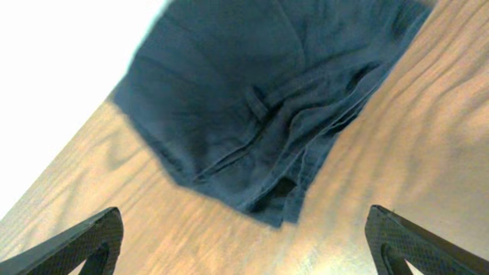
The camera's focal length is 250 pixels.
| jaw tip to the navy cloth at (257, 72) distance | 20.1 centimetres. |
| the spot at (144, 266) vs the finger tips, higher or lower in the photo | Lower. |
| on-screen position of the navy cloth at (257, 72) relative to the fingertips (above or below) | Above. |
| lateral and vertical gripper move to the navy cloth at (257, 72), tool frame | 1.5 centimetres right, 2.3 centimetres up. |
